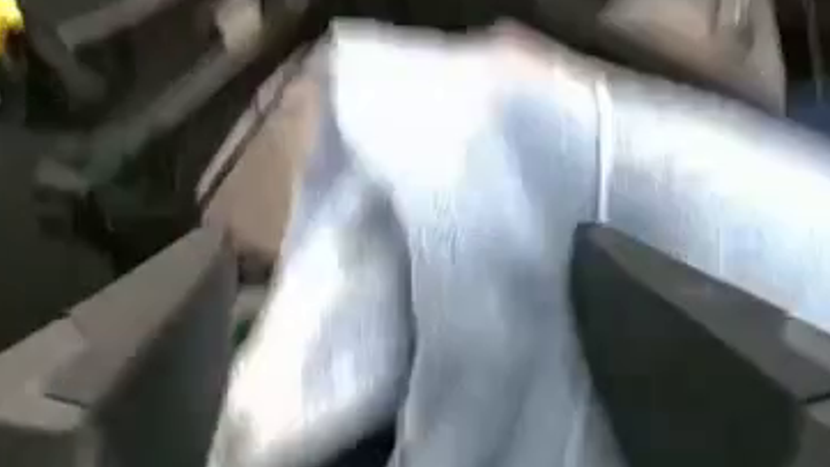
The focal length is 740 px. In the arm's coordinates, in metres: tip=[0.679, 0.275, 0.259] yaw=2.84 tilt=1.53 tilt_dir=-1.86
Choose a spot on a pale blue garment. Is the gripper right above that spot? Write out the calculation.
Pale blue garment: pixel (490, 141)
Spot straight below the gripper: (400, 257)
Error right in the picture ≈ 0.018 m
Error up in the picture ≈ 0.005 m
Picture right, in the arm's axes = (cos(yaw), sin(yaw)) = (cos(2.84), sin(2.84)) = (-0.955, 0.297)
Picture up, in the arm's axes = (-sin(yaw), cos(yaw)) = (-0.297, -0.955)
Move = error right × picture right + error up × picture up = 0.018 × (-0.955, 0.297) + 0.005 × (-0.297, -0.955) = (-0.019, 0.001) m
Goal = tip + move = (0.679, 0.275) + (-0.019, 0.001) = (0.660, 0.276) m
Distance to move = √((-0.019)² + 0.001²) = 0.019 m
Lined up (within 0.02 m)? 0.019 < 0.02, so yes
